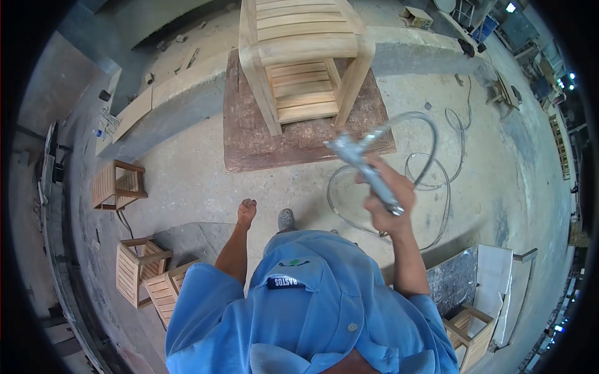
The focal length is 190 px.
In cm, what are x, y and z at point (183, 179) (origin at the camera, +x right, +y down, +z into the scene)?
(-99.9, -9.0, 139.9)

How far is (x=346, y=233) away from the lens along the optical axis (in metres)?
1.385

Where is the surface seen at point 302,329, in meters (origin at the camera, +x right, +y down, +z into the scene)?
(0.001, 0.151, 0.168)

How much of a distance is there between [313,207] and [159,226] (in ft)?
4.577

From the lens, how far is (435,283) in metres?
1.018

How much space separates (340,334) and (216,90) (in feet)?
4.647

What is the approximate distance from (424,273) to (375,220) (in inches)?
7.99

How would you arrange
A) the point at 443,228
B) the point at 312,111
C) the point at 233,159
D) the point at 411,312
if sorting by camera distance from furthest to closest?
the point at 443,228, the point at 233,159, the point at 312,111, the point at 411,312

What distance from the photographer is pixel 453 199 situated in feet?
4.341

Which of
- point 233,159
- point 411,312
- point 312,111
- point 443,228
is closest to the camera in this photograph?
point 411,312

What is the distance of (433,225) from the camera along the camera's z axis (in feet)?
4.301

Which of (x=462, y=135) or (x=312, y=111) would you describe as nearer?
(x=312, y=111)

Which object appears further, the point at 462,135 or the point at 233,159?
the point at 462,135

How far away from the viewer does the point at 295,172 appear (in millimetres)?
1384

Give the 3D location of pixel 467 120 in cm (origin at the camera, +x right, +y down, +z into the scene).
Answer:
(180.5, -75.9, 140.8)

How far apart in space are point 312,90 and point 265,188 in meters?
0.887

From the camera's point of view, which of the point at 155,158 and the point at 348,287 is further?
the point at 155,158

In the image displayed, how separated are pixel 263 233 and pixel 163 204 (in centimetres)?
97.2

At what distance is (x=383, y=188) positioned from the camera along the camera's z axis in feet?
0.675

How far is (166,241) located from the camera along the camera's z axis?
53.03 inches

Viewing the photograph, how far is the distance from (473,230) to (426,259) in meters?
0.634

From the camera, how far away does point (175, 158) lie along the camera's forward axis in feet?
4.595

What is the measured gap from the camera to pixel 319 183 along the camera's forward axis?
136.1 centimetres
